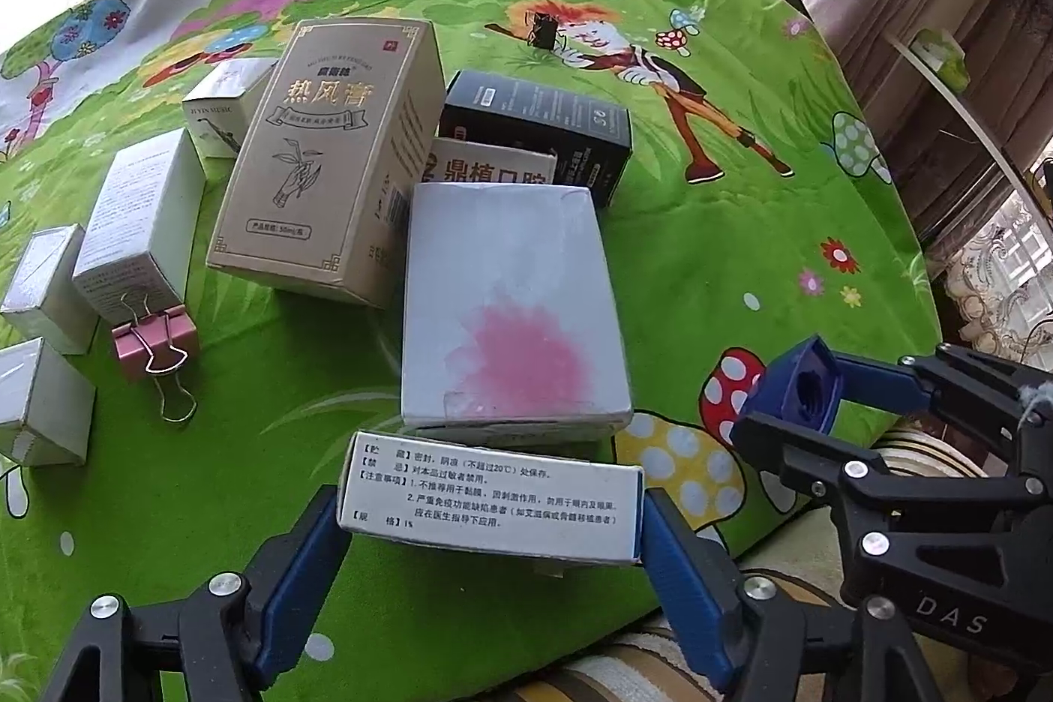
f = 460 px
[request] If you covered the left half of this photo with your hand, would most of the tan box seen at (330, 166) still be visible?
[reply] no
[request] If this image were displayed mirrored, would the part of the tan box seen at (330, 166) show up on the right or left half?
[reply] right
